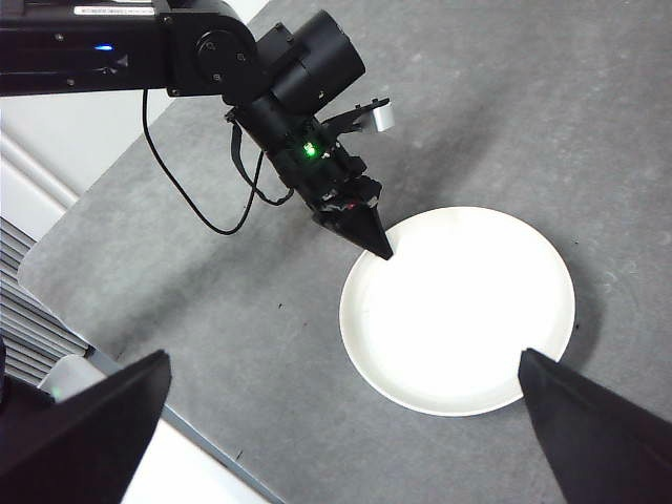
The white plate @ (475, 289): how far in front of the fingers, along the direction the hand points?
Estimated 11.8 in.
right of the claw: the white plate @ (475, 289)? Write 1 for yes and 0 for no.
1
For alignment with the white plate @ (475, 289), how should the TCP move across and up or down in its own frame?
Move the gripper 4.9 in right and 4.9 in down.
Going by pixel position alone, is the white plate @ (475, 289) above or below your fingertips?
The white plate @ (475, 289) appears above the fingertips in the photo.
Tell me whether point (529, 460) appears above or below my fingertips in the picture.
Point (529, 460) appears below the fingertips in the picture.
